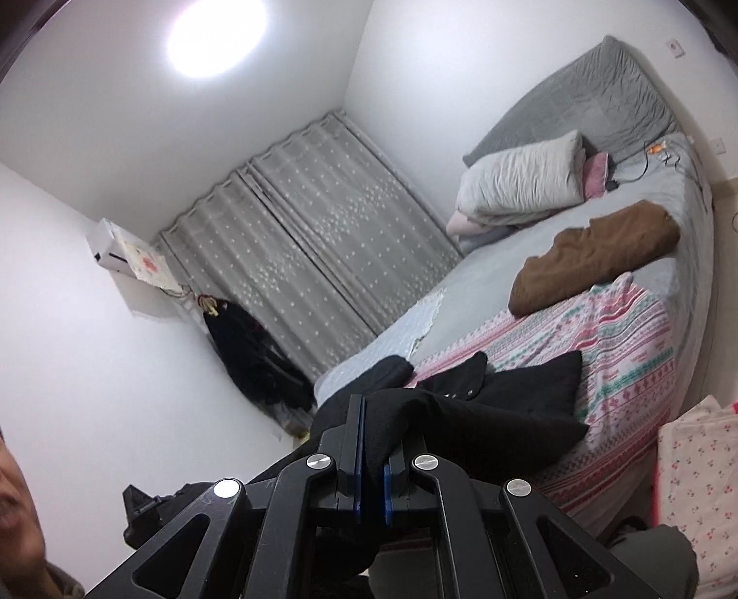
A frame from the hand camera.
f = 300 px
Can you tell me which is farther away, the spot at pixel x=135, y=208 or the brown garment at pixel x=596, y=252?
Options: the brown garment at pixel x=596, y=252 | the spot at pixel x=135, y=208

the spot at pixel x=135, y=208

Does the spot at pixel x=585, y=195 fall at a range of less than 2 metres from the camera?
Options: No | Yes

Yes

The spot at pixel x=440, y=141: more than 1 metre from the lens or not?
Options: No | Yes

Yes

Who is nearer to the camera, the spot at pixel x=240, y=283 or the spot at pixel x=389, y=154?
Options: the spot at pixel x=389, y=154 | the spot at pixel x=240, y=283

the spot at pixel x=240, y=283

